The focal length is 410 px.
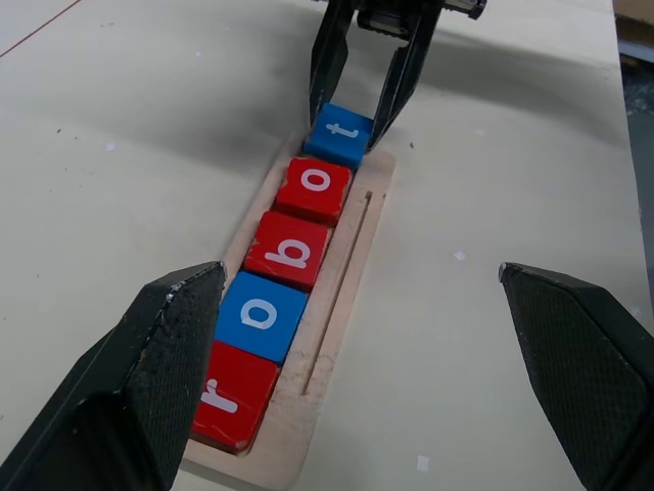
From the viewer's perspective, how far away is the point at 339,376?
15.5 cm

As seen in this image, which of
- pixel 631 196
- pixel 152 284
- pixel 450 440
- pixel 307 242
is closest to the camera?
pixel 152 284

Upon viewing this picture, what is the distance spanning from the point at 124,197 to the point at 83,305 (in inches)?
2.15

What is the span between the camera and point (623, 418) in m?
0.060

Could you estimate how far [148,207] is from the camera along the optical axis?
188mm

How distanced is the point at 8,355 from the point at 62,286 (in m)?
0.030

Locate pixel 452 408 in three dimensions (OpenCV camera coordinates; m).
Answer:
(0.047, 0.062, 0.153)

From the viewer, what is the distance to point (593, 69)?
0.297 m

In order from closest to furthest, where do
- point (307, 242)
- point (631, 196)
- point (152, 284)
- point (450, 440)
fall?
point (152, 284), point (450, 440), point (307, 242), point (631, 196)

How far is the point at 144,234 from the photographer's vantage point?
0.181 meters

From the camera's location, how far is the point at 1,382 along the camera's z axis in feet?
0.463

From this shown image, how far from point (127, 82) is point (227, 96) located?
57 mm

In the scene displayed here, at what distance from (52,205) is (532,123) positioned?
0.270 meters

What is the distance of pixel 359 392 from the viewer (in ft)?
0.501

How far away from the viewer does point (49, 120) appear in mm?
207

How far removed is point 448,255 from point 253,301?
0.306 feet

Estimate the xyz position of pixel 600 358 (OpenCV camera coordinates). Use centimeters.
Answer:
(4.5, 1.8, 6.5)

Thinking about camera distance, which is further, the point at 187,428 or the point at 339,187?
the point at 339,187

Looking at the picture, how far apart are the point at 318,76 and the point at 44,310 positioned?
6.67 inches

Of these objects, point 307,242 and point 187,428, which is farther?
point 307,242

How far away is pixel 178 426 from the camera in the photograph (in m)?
0.074

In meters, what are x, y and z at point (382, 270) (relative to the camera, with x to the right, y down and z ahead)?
(0.025, 0.011, 0.183)

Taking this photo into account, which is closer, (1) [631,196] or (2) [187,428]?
(2) [187,428]
